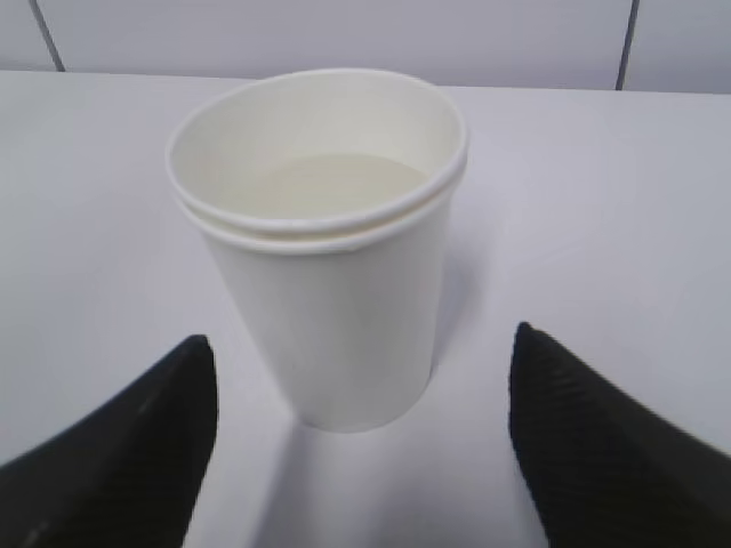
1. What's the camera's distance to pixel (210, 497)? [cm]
Looking through the camera, pixel (210, 497) is about 16.6 centimetres away.
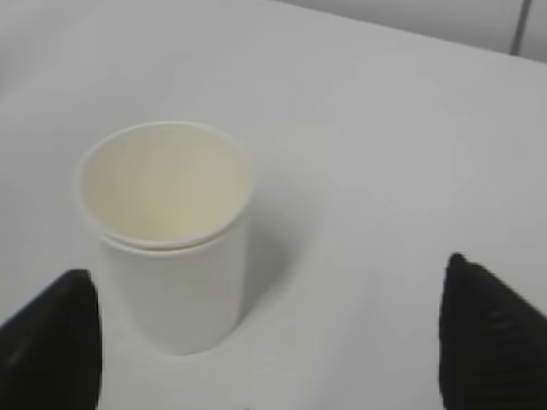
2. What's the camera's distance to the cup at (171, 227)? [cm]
Looking through the camera, the cup at (171, 227) is about 32.2 centimetres away.
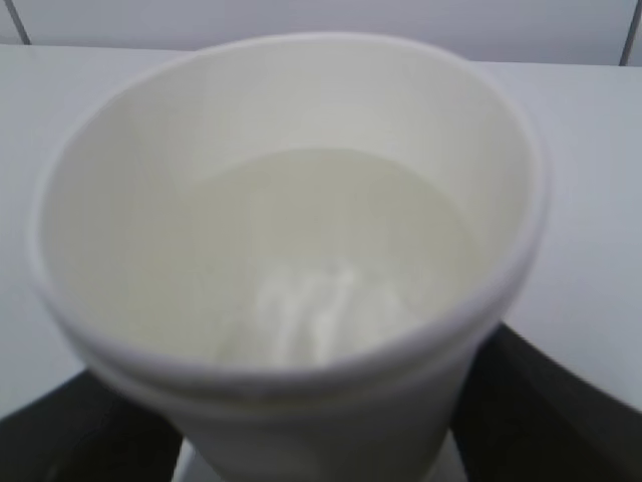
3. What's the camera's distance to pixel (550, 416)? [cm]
Looking through the camera, pixel (550, 416) is about 7.3 centimetres away.
